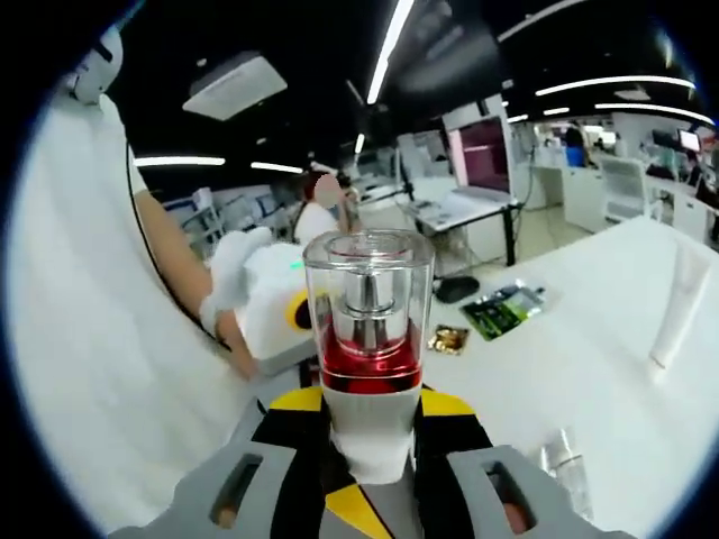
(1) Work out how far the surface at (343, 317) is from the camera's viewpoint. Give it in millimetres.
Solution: 69 millimetres
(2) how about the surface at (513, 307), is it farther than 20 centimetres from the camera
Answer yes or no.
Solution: yes
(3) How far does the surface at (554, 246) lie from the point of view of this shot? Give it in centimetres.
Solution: 183.3 centimetres
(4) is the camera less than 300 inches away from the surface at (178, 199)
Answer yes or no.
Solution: yes
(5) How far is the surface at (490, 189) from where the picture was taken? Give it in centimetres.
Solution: 60.6 centimetres
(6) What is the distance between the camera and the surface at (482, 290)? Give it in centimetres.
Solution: 46.6 centimetres
